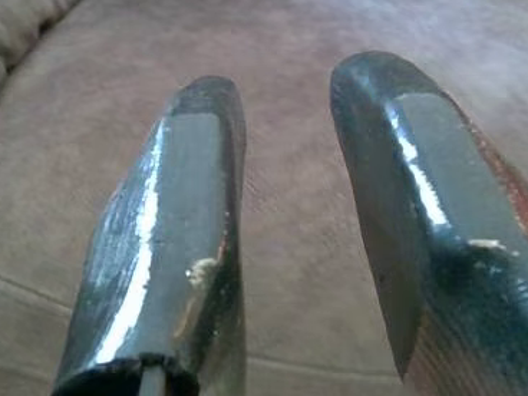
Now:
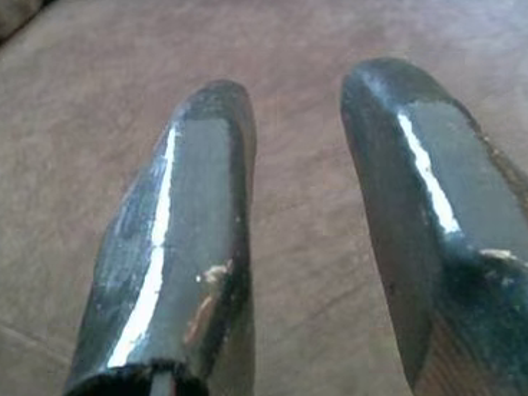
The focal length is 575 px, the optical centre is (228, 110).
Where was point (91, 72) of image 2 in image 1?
[101, 91]
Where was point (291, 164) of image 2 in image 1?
[277, 158]
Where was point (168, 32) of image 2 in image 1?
[161, 54]
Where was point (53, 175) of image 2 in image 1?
[84, 178]
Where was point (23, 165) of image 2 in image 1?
[57, 171]
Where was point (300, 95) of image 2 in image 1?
[278, 103]
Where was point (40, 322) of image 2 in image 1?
hidden
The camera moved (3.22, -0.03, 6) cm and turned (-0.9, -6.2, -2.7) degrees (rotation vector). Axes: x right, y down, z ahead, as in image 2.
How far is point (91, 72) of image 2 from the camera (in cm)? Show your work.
Match in image 1: (101, 91)
Lens distortion: small
Without the rotation = (101, 91) rotated by (0.9, 6.2, 2.7) degrees = (166, 78)
Shift in x = 166 - 91 = 75 px
Pixels from centre = 166 - 228 = -62 px
Depth = (focal length * move right - pixels from centre * move ahead) / shift = (575 * 3.22 - (-62) * 6) / 75 = (1851.5 - (-372)) / 75 = 2223.5 / 75 = 29.6 cm
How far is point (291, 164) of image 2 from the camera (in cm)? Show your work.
Match in image 1: (277, 158)
Lens distortion: small
Without the rotation = (277, 158) rotated by (0.9, 6.2, 2.7) degrees = (338, 153)
Shift in x = 338 - 291 = 47 px
Pixels from centre = 338 - 228 = 110 px
Depth = (focal length * move right - pixels from centre * move ahead) / shift = (575 * 3.22 - 110 * 6) / 47 = (1851.5 - 660) / 47 = 1191.5 / 47 = 25.4 cm
